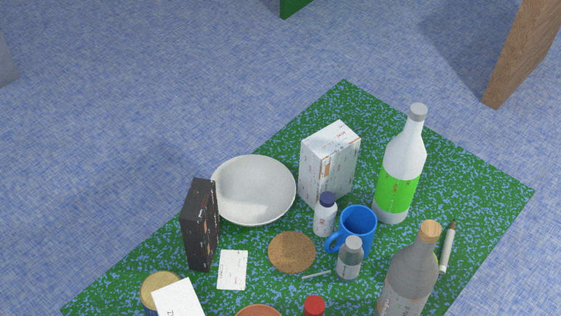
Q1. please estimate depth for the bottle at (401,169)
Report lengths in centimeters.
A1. 104.4

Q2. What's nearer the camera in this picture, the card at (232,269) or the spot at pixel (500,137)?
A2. card at (232,269)

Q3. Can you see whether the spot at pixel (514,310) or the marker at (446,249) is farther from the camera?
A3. spot at pixel (514,310)

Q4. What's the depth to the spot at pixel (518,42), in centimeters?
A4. 202.8

